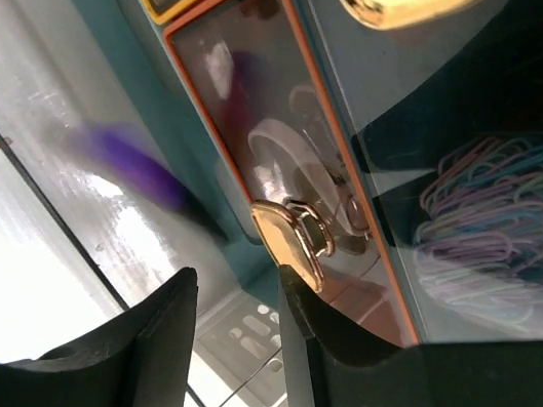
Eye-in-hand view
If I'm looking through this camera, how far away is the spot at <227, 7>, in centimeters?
11.2 centimeters.
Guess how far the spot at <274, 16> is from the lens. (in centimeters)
10.0 centimeters.
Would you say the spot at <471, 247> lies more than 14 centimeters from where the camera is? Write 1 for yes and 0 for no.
0
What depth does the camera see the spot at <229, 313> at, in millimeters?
264 millimeters.
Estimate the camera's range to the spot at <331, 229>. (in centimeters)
14.0 centimeters.
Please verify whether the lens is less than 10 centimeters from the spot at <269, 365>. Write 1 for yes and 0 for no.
0
